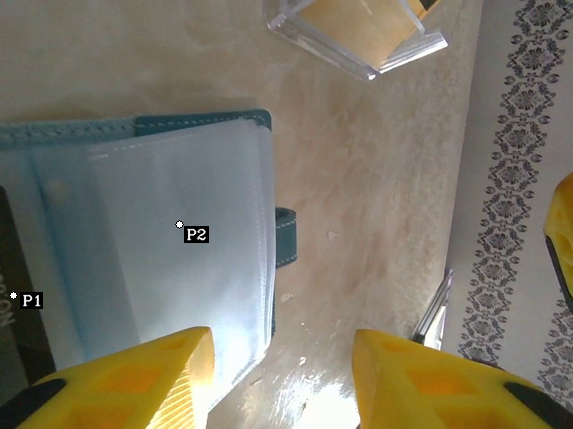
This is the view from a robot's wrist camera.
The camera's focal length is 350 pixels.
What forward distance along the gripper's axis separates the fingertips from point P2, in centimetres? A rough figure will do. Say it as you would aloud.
two centimetres
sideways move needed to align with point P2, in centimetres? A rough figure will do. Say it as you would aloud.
left: three centimetres
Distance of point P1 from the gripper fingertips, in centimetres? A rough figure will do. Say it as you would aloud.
six centimetres
